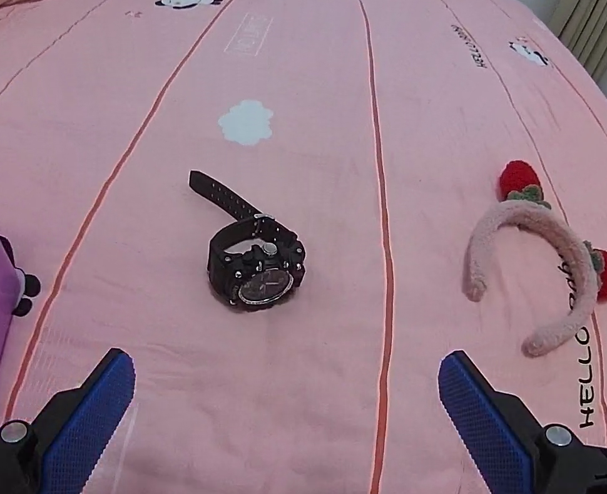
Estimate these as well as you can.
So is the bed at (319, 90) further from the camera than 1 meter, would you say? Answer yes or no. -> No.
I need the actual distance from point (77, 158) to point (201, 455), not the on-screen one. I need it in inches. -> 11.6 inches.
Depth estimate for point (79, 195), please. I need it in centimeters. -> 30.0 centimeters.
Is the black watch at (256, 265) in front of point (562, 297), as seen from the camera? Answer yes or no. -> Yes.
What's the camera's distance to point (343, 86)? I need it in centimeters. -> 45.9 centimeters.
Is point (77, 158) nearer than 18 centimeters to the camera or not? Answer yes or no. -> No.
